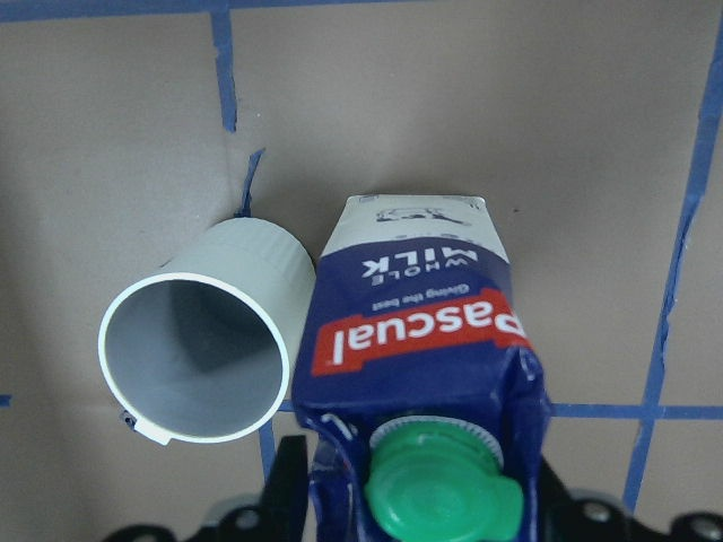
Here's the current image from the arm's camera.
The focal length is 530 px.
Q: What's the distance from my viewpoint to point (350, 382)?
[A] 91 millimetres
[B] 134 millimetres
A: B
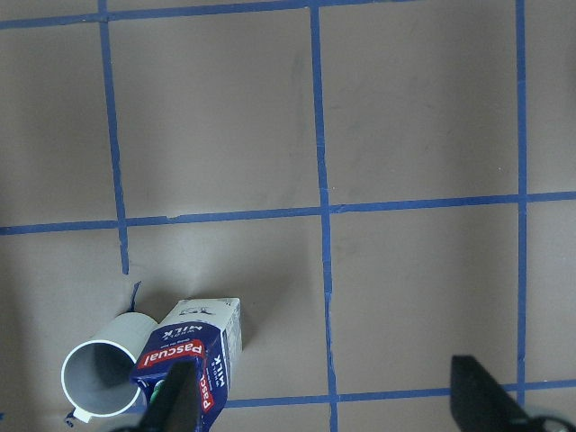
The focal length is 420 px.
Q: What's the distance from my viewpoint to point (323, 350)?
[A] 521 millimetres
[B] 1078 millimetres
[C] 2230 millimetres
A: A
